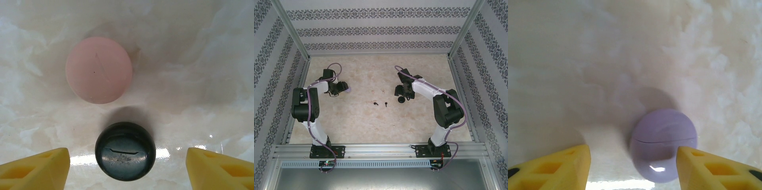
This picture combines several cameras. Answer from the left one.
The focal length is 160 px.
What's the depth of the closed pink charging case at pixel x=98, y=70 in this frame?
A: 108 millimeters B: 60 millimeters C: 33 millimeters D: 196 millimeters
A: 108 millimeters
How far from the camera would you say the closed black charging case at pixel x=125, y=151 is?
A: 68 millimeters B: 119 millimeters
B: 119 millimeters
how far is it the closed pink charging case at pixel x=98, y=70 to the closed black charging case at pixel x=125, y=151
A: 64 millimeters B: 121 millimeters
A: 64 millimeters
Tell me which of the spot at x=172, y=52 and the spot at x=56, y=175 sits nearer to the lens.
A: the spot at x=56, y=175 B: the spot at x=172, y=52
A: the spot at x=56, y=175
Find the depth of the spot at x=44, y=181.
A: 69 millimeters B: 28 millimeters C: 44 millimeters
A: 69 millimeters
